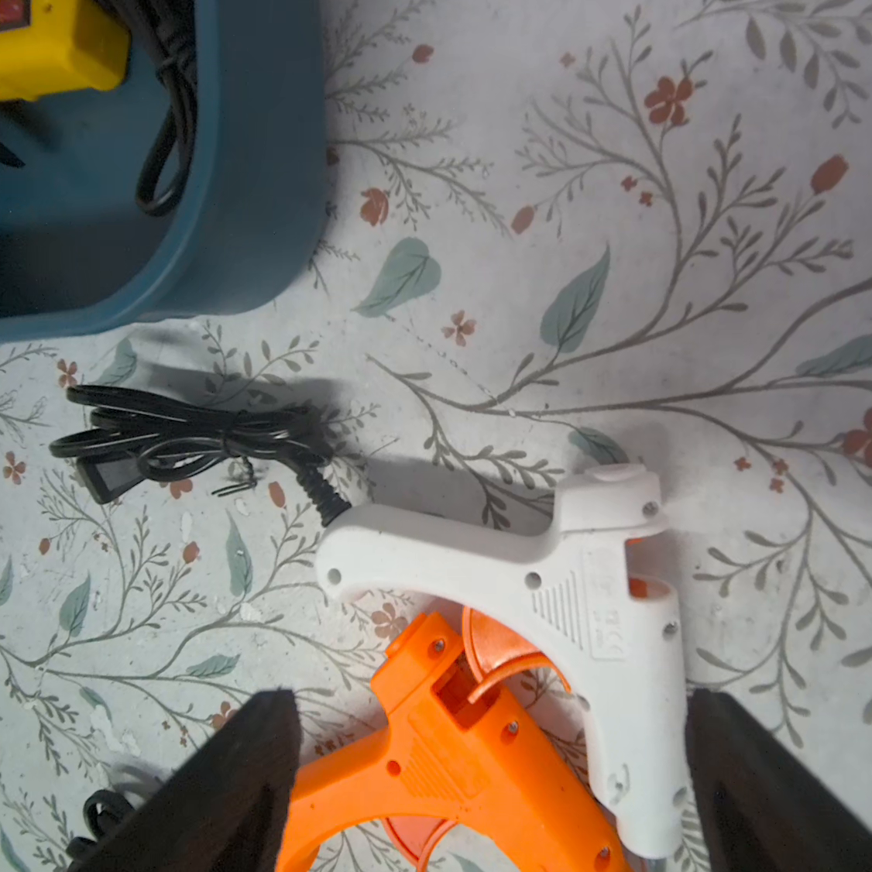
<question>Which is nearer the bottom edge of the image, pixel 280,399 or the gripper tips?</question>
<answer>The gripper tips.</answer>
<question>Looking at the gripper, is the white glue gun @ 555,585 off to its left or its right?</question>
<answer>Right.</answer>
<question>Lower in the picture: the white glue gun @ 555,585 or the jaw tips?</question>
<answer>The jaw tips.</answer>
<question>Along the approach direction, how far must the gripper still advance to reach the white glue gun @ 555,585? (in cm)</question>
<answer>5 centimeters.</answer>
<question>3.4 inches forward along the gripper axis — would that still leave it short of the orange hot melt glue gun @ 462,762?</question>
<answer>Nope.</answer>
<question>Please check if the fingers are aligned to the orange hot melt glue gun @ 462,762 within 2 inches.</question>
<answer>Nope.</answer>
